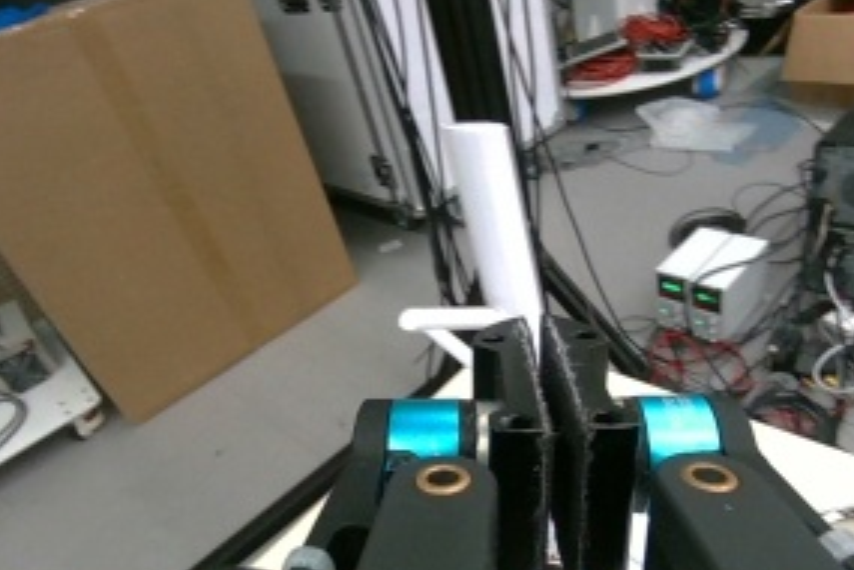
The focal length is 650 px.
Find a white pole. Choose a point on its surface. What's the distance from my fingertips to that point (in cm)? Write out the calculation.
Where the fingertips would meet: at (519, 387), depth ≈ 11.2 cm
White pole: at (477, 142), depth ≈ 20.1 cm
Ahead = object depth − fingertip depth = 20.1 − 11.2 = 8.9 cm
Right of the fingertips ≈ -0.6 cm
Down from the fingertips ≈ -7.1 cm
Distance = √(ahead² + right² + down²) = √(8.9² + (-0.6)² + (-7.1)²) = 11.4 cm
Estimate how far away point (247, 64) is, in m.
1.504
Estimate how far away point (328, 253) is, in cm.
183.5
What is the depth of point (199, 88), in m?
1.454
